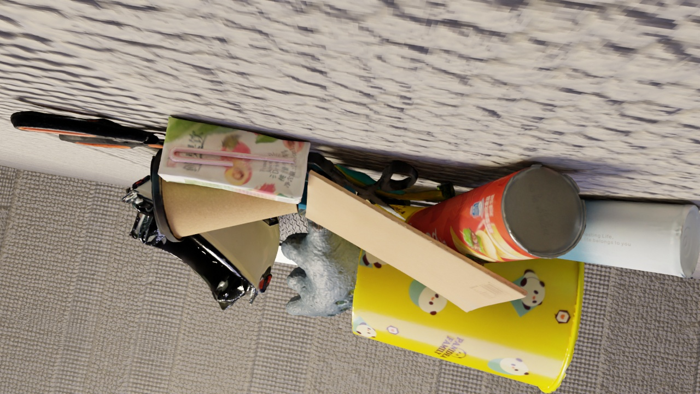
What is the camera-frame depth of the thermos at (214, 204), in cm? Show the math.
Edge pixels: (153, 157), (295, 212)
Physical size parallel to the image plane ≈ 15.0 cm
Apparent size = sqrt((295 - 153)^2 + (212 - 157)^2) = 152 px
Focal length ≈ 500 px
Depth = focal length * physical size / apparent size = 500 * 15.0 / 152 = 49.3 cm
